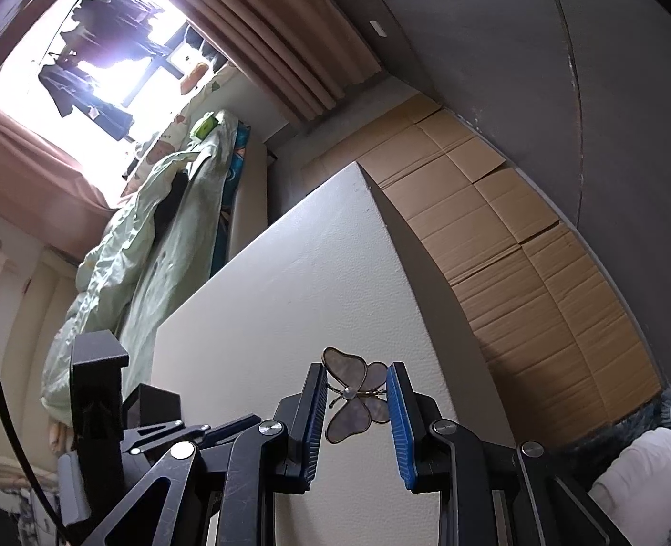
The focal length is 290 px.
<question>need distance the point at (398, 383) to the point at (344, 217)
(Unit: centimetres) Answer in a sentence.</question>
<answer>The segment joining the point at (398, 383) and the point at (344, 217) has a length of 18.9 cm.</answer>
<question>Would you say the point at (296, 259) is behind the point at (128, 233), depth-wise, from the camera's view?</question>
<answer>No.</answer>
<question>Between the point at (217, 238) and the point at (324, 66), which is further from where the shot was taken? Answer in a sentence.</question>
<answer>From the camera's viewpoint, the farther of the point at (324, 66) and the point at (217, 238) is the point at (324, 66).</answer>
<question>Report the depth difference of the point at (177, 90) with respect to the point at (398, 383). (Unit: centimetres) Answer in a sentence.</question>
<answer>Relative to the point at (398, 383), the point at (177, 90) is further back by 174.4 cm.</answer>
<question>What's the depth of the point at (344, 217) in this frame? (Unit: centimetres) Answer in a sentence.</question>
<answer>The depth of the point at (344, 217) is 26.4 cm.</answer>
